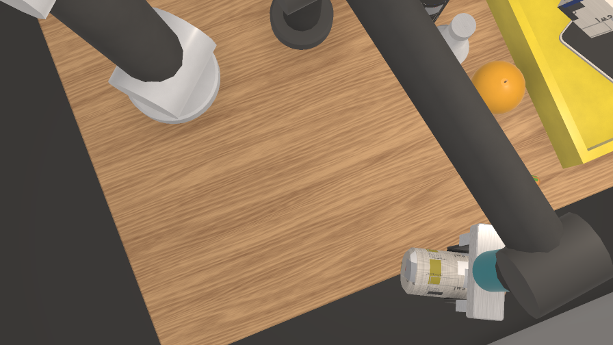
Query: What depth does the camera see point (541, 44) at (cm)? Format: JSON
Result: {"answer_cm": 106.5}
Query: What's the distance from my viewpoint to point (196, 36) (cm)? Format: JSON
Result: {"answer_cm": 92.6}
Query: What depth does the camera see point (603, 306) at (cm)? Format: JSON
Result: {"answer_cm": 176.7}
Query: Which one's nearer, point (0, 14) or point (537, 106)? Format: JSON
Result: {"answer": "point (537, 106)"}
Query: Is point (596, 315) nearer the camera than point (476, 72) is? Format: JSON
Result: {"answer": false}
